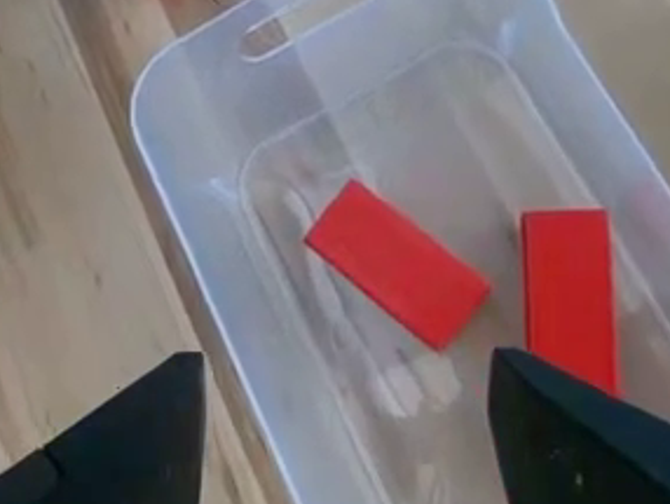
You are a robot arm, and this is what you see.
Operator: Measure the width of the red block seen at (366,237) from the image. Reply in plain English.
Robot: 28 mm, roughly.
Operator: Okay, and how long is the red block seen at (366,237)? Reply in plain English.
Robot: I make the red block seen at (366,237) about 61 mm.
